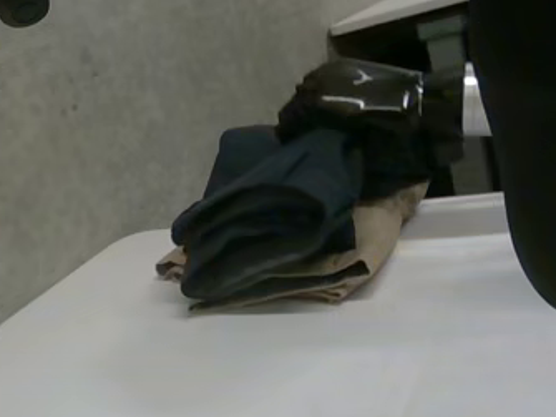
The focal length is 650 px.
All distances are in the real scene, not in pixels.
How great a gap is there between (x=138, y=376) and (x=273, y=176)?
0.209 metres

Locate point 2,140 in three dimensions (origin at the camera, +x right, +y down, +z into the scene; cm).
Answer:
(-35.5, -8.8, 81.1)

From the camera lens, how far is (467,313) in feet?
1.713

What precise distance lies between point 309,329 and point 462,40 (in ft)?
4.233

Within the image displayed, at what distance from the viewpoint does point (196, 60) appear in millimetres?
1208

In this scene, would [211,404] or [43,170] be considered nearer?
[211,404]

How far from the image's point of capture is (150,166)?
41.88 inches

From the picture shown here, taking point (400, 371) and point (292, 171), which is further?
point (292, 171)

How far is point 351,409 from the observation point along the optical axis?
0.446 m

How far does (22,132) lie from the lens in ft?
2.763

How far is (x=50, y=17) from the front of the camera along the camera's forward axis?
2.958 feet

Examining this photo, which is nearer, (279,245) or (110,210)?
(279,245)

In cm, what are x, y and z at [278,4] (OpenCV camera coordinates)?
(-0.2, -47.1, 151.3)

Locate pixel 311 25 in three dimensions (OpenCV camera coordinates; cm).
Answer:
(8.1, -46.0, 166.2)

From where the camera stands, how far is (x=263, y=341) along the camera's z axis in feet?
1.845

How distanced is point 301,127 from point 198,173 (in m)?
0.593

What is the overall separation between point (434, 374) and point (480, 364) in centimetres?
3.2

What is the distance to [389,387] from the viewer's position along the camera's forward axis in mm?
457

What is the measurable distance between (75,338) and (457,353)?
396 mm

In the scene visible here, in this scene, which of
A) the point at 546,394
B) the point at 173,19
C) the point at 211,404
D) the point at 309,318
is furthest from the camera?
the point at 173,19

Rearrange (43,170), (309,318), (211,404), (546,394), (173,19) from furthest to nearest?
(173,19) > (43,170) > (309,318) > (211,404) > (546,394)

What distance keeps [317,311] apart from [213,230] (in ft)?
0.389

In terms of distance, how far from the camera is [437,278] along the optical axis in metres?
0.588
